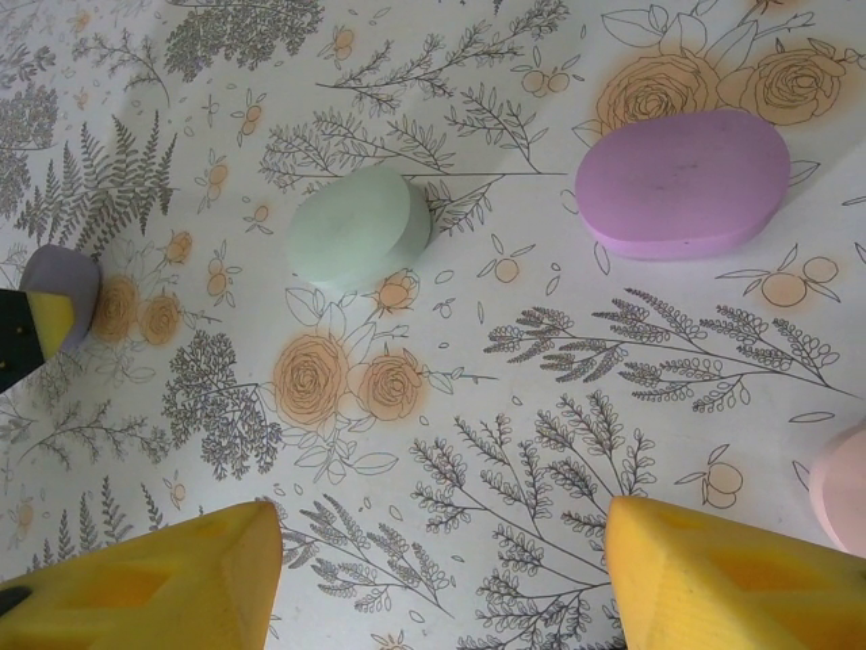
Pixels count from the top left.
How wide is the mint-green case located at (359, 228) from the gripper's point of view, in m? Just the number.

0.043

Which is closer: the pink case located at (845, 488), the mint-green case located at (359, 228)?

pink case

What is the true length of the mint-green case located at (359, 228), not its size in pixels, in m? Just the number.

0.061

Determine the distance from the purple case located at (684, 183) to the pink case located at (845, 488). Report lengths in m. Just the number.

0.089

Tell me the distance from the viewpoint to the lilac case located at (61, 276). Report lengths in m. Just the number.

0.284

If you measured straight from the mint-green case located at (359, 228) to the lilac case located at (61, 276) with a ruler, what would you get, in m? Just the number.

0.193

